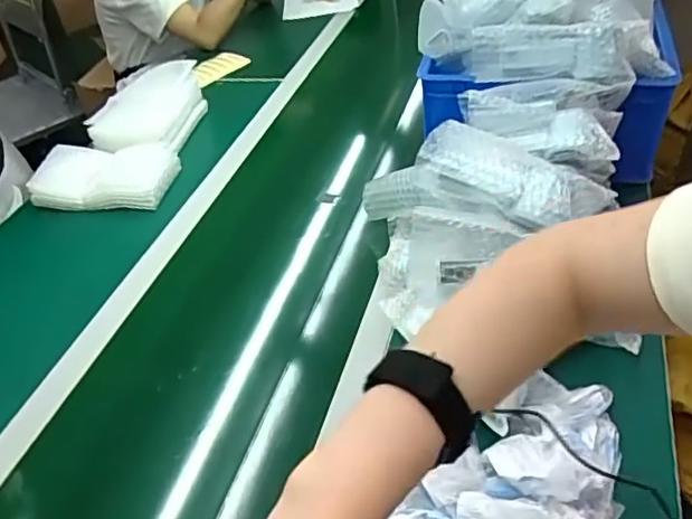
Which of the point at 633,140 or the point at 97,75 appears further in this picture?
the point at 97,75

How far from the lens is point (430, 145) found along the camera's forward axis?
2.398 ft

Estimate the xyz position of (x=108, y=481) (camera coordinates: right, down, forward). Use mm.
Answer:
(-374, 350, 1005)

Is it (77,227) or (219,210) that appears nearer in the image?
(77,227)

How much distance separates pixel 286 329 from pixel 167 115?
1.835 feet

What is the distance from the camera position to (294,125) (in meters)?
1.582

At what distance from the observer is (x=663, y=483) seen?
0.625 m

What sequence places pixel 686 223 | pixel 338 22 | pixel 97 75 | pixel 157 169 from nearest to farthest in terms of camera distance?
pixel 686 223 < pixel 157 169 < pixel 338 22 < pixel 97 75

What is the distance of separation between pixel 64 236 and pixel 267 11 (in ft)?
2.936

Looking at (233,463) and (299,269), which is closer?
(233,463)

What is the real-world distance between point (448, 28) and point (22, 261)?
76.1 cm

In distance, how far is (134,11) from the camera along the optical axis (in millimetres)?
1547

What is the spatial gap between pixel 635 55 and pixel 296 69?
72.5cm

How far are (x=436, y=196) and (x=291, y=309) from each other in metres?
0.809

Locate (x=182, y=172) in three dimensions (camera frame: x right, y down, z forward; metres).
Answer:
(-0.282, -0.150, 1.099)

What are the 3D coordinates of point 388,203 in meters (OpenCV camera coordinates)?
(0.057, -0.076, 0.856)

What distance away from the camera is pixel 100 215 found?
104.3 centimetres

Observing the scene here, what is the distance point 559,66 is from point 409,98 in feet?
3.950

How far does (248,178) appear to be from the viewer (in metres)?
1.552

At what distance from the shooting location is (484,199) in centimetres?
71.4

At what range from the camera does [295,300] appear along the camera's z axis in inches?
59.68

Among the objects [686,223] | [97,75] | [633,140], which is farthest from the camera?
[97,75]

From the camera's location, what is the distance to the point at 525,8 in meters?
0.865
